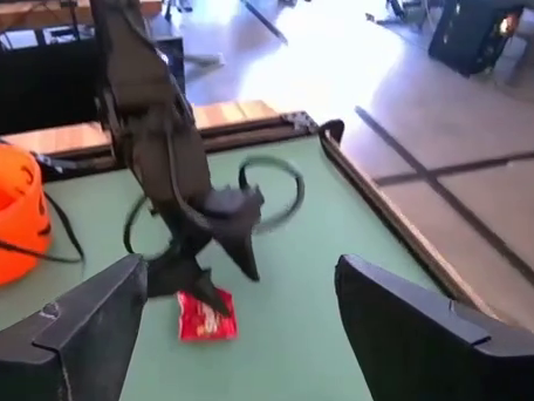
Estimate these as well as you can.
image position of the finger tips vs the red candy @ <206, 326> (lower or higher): higher
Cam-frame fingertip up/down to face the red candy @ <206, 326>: down
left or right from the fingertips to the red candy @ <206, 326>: left
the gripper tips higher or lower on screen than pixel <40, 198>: lower
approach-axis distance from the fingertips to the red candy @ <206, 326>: 294 millimetres
